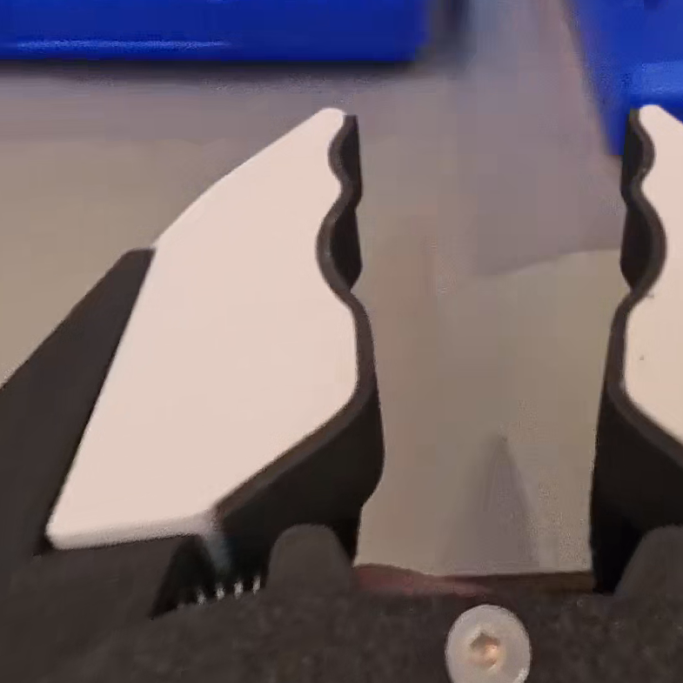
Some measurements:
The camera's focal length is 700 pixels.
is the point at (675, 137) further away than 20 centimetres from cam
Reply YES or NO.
NO
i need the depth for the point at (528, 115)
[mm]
Roughly 237 millimetres
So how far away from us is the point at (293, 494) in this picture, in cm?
Roughly 7.5 centimetres
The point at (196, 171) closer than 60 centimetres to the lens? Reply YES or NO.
YES
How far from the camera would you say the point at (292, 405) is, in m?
Roughly 0.077 metres
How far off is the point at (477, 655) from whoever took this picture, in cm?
Roughly 5.8 centimetres
